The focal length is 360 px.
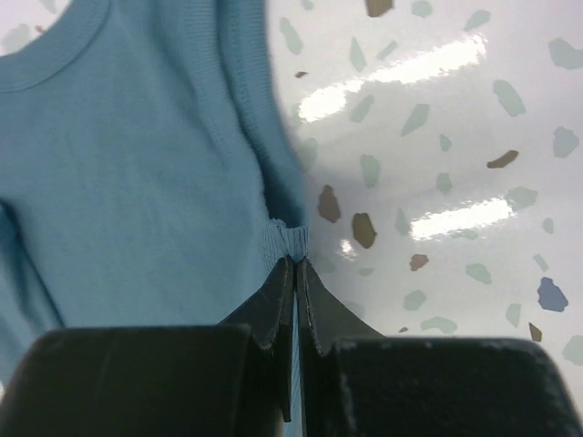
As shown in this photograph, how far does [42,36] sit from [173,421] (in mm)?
239

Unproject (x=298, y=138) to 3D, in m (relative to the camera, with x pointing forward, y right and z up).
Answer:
(0.185, 0.000, 0.044)

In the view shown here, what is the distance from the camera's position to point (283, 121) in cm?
18.4

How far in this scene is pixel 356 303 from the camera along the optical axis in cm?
20.7

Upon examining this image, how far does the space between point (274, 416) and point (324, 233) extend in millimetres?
136

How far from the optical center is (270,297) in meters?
0.099

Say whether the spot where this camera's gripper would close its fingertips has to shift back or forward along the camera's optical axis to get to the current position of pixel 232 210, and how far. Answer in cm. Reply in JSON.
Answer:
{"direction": "forward", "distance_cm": 5.0}

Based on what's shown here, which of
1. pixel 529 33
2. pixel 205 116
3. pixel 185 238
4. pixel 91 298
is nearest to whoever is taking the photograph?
pixel 529 33

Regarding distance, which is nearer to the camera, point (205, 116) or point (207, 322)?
point (205, 116)

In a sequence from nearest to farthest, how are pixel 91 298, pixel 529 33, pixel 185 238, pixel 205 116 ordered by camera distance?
pixel 529 33, pixel 205 116, pixel 185 238, pixel 91 298

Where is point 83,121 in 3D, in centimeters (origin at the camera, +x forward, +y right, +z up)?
(20.3, -12.3, 5.9)

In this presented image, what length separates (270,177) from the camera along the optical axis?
0.189m

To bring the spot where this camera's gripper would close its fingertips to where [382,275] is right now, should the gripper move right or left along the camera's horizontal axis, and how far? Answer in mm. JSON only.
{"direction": "right", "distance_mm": 48}

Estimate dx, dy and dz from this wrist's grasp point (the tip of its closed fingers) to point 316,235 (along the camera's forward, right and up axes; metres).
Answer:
(0.050, 0.011, 0.012)

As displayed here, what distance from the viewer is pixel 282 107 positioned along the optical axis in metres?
0.182

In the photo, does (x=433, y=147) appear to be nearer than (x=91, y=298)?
Yes

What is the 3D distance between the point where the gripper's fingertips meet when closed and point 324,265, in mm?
57

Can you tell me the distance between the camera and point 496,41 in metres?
0.156

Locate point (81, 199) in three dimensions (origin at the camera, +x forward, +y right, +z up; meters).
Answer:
(0.219, -0.134, 0.015)

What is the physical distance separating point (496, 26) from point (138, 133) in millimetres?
184

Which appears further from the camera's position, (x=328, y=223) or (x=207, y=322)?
(x=207, y=322)

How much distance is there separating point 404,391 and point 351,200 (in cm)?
16.3

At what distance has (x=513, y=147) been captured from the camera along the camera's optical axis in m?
0.168

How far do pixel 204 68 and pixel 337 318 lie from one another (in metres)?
0.150

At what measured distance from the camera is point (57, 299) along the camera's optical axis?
0.808ft

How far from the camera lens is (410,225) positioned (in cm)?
18.8

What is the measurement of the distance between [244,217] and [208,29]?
96mm
